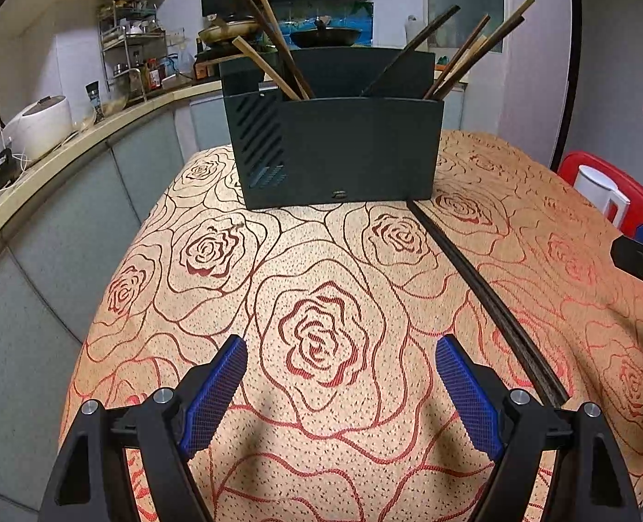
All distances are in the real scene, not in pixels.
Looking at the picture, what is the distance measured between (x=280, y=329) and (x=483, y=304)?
146 millimetres

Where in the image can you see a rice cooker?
(38, 123)

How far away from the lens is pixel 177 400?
0.234 ft

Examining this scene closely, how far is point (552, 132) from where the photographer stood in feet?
2.395

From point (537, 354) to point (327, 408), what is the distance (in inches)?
5.46

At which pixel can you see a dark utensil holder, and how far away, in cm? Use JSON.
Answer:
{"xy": [340, 151], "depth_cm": 26.0}

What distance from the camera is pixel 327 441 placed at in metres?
0.126

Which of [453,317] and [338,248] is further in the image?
[338,248]

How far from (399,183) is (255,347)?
21.6 centimetres

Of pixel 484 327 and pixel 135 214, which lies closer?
pixel 484 327

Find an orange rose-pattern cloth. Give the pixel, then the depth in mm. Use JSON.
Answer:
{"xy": [321, 329], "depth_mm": 182}

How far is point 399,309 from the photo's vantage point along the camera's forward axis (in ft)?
0.618

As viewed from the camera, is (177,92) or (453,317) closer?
(453,317)

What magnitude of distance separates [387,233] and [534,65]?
3.169 feet

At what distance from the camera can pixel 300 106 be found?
0.228m

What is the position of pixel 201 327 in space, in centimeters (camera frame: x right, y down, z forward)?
(-8.7, 4.7, 18.8)

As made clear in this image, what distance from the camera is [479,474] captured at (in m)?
0.099

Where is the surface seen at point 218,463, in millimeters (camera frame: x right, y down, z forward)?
(-57, 107, 116)

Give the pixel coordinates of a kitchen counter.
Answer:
(75,149)

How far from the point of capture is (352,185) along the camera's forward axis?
0.940 ft

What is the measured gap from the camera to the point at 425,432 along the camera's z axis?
0.405ft
